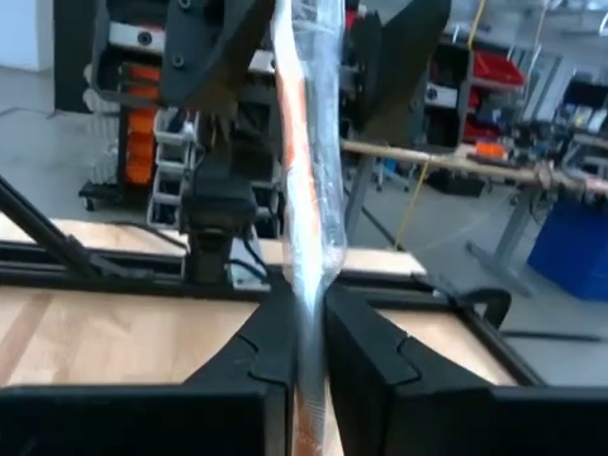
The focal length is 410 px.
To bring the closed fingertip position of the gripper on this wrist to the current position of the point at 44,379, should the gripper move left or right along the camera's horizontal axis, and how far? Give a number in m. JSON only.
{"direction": "left", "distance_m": 0.231}

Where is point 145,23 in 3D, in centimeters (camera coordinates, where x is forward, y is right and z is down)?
(18.1, -7.2, -9.3)

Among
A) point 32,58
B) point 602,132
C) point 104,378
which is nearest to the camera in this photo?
point 104,378

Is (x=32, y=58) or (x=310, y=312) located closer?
(x=310, y=312)

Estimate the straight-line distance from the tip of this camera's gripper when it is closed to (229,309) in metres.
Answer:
0.408

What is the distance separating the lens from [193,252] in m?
0.493

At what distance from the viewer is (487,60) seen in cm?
500.5

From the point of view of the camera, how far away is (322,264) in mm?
102

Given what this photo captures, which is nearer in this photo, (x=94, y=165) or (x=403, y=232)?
(x=94, y=165)

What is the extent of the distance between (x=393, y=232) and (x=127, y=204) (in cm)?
192.5

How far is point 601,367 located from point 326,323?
2.668 metres

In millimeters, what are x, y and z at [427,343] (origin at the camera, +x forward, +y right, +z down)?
(534, 155, 147)

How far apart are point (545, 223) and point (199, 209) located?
3252 mm

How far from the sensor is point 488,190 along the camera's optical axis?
4.986 m

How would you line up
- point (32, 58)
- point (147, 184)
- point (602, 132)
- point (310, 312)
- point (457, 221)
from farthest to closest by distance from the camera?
1. point (602, 132)
2. point (32, 58)
3. point (457, 221)
4. point (147, 184)
5. point (310, 312)

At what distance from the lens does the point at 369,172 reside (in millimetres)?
2495

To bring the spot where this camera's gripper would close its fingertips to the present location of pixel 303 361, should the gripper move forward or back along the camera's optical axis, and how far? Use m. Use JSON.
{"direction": "back", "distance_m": 0.019}

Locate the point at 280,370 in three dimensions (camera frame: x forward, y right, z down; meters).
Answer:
(0.062, -0.004, 0.022)

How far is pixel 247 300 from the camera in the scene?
523 millimetres

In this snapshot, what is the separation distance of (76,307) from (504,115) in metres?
5.439

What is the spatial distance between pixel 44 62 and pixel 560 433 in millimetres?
5572

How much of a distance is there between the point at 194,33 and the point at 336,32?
7.6 centimetres

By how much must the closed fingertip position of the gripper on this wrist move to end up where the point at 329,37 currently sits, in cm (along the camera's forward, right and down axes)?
(1.2, 0.7, -7.5)

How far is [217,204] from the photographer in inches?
17.92

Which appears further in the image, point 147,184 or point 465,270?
point 465,270

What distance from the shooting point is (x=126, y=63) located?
0.183m

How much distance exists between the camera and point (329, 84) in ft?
0.388
